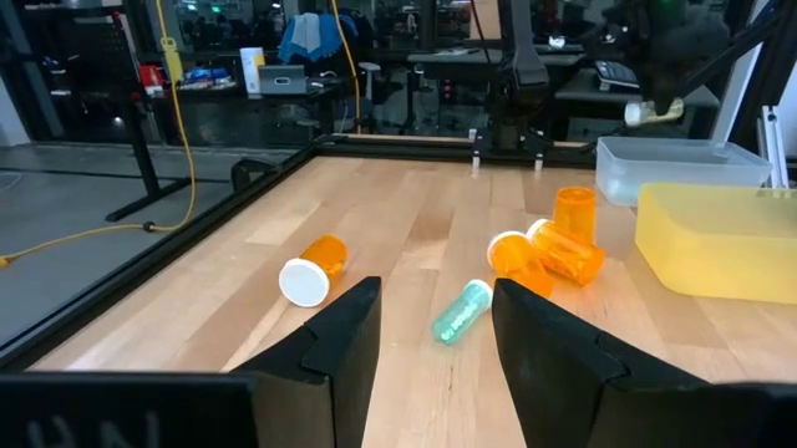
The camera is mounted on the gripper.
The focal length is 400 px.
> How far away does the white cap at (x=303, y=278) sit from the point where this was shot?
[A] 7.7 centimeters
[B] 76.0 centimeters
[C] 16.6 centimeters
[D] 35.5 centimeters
D
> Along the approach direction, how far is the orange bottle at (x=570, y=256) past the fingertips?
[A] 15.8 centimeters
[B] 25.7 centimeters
B
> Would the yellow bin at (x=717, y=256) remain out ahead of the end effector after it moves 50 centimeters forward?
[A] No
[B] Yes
A
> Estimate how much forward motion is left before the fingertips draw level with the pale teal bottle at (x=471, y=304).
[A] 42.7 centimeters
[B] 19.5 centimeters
B
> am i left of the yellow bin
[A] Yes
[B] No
A
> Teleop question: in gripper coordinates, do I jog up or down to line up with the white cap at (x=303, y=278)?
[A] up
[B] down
B
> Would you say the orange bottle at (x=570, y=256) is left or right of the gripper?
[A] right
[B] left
A
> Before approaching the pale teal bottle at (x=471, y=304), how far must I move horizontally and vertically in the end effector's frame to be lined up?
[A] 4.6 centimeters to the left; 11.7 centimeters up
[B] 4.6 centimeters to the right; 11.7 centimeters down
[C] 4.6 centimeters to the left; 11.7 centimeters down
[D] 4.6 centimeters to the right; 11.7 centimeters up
B
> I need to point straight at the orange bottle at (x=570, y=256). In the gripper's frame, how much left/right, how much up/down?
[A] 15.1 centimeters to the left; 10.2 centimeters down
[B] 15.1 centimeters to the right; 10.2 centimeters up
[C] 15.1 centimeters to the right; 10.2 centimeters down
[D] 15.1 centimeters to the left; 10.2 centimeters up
C
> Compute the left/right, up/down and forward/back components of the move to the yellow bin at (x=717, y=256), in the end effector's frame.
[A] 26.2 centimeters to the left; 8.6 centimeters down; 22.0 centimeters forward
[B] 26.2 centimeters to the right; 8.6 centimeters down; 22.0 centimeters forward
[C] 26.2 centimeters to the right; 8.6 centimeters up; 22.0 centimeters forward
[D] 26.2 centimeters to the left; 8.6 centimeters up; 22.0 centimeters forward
B
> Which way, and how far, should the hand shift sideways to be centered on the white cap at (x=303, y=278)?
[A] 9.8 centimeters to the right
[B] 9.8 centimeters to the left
B
